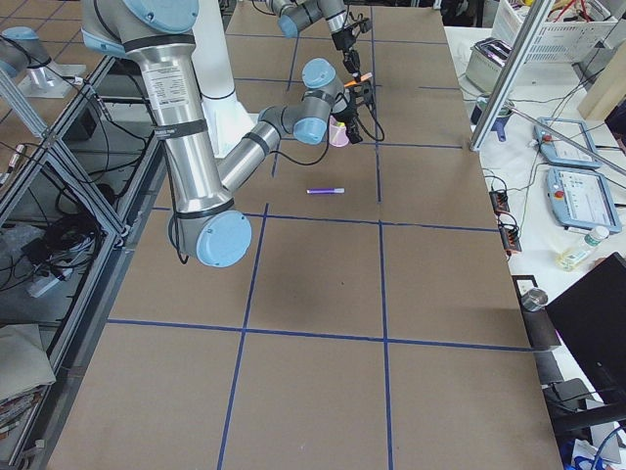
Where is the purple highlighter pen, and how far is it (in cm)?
(332, 191), 131.6 cm
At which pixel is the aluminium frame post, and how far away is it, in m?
(516, 67), 1.134 m
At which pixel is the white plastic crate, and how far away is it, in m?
(569, 30), 1.843 m
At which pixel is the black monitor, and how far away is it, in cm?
(590, 312), 84.9 cm
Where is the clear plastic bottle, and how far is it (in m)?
(569, 259), 1.210 m
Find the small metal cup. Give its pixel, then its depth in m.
(535, 300), 1.095 m
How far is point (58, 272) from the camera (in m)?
1.918
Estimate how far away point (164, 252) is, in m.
1.172
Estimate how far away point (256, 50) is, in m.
1.871
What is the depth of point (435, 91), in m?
1.671
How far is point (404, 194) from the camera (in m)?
1.312
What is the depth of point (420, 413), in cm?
90.6
